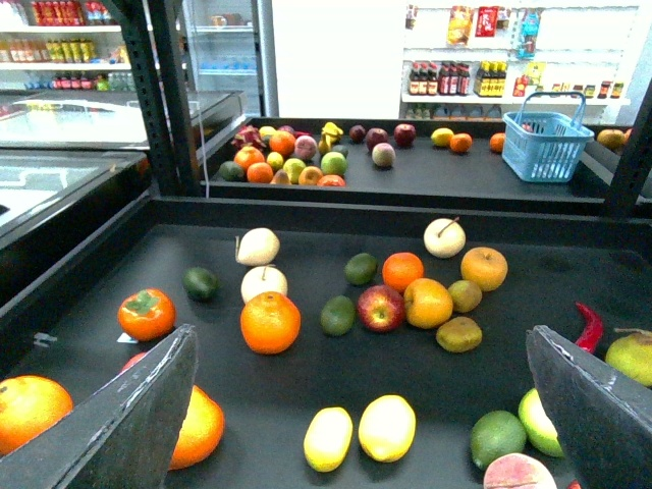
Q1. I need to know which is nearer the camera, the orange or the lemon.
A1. The lemon.

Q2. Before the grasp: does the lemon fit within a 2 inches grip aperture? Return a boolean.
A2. False

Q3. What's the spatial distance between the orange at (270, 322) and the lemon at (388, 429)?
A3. 9.3 inches.

